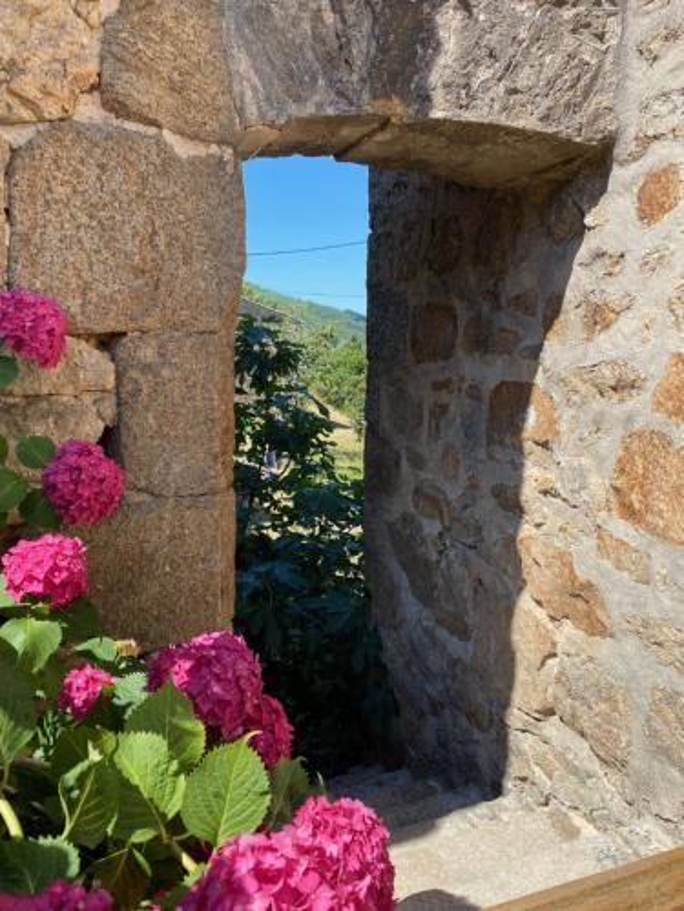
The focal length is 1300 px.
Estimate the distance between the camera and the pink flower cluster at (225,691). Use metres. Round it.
~2.0 meters
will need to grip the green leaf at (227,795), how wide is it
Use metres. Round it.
~0.1 meters
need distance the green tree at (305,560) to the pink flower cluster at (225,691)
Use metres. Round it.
~2.7 meters
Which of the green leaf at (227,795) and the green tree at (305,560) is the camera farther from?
the green tree
